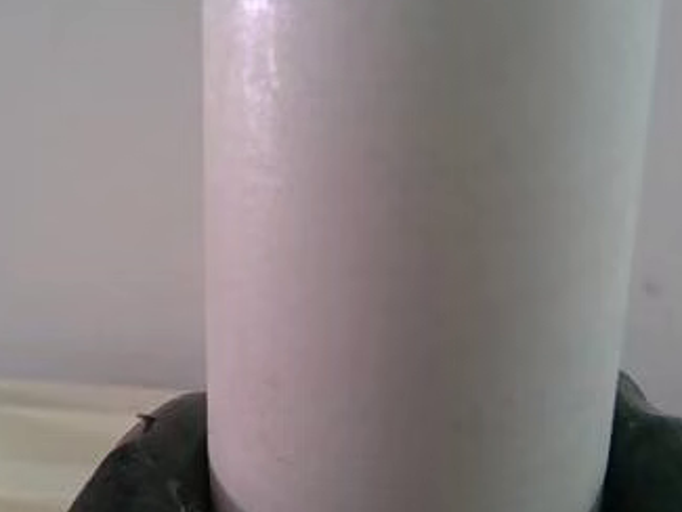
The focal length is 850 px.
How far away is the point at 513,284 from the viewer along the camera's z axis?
6.1 cm

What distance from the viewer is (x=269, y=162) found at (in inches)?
2.52

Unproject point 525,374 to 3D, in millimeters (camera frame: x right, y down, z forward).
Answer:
(13, 9, 62)

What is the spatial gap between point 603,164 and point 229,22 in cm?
3.0

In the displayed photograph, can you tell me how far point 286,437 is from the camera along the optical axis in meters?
0.064

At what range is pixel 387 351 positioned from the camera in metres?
0.061

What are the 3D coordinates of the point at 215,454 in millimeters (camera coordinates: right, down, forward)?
(-11, 17, 72)

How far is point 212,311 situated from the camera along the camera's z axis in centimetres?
7.1

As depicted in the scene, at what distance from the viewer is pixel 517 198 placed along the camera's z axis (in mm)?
60

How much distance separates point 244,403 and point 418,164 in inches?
0.91

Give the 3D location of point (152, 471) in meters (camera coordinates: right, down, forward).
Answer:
(-0.016, 0.018, 0.071)

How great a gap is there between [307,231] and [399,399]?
1.4 centimetres

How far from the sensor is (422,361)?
0.060m

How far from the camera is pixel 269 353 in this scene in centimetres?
6.5

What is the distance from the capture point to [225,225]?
0.223 ft
